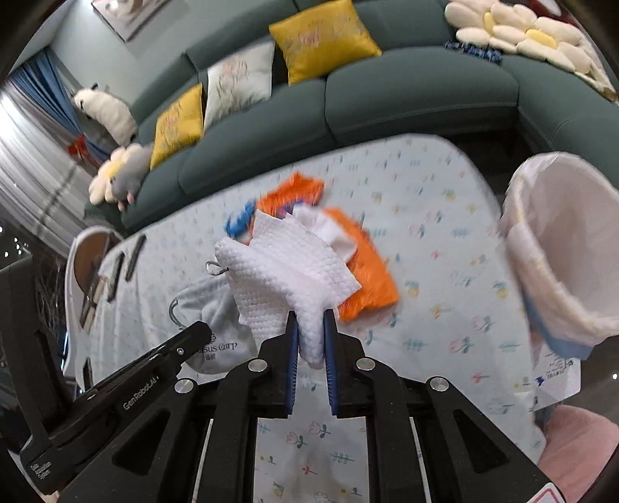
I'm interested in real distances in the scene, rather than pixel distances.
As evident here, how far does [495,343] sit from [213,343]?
25.1 cm

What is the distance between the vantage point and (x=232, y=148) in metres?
0.801

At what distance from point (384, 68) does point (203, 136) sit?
88.5cm

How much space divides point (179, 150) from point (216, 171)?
453 millimetres

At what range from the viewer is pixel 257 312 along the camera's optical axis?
140mm

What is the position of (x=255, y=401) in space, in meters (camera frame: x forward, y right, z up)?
(0.064, -0.017, -0.044)

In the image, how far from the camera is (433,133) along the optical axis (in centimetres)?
64.6

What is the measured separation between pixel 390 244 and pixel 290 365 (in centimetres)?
21.9

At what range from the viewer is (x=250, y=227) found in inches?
15.14

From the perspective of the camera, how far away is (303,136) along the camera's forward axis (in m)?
0.718

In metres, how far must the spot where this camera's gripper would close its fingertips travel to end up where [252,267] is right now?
0.046

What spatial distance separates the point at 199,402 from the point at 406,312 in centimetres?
20.7

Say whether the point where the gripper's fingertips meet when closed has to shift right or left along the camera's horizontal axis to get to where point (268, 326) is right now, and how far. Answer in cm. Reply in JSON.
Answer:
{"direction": "left", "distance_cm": 2.7}

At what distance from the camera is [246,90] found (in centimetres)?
83.2

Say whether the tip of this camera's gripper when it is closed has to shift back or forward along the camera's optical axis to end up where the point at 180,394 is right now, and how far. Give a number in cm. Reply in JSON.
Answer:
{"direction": "back", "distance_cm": 7.0}

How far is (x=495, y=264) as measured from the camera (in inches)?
7.81

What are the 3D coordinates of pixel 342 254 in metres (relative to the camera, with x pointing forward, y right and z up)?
(0.234, 0.031, 0.005)

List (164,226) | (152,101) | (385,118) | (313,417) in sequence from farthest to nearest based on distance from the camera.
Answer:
(152,101)
(385,118)
(164,226)
(313,417)

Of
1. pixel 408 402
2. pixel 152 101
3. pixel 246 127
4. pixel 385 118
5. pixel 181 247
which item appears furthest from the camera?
pixel 152 101

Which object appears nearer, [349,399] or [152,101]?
[349,399]

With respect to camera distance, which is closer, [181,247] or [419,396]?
[419,396]

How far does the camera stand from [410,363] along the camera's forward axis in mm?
197

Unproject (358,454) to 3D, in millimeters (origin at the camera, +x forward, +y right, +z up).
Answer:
(168, 45, -184)

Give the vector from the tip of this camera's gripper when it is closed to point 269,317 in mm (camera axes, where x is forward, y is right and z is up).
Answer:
(8, -26, 3)

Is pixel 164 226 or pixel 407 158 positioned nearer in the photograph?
pixel 407 158

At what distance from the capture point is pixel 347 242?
0.762ft

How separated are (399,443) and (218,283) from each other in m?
0.180
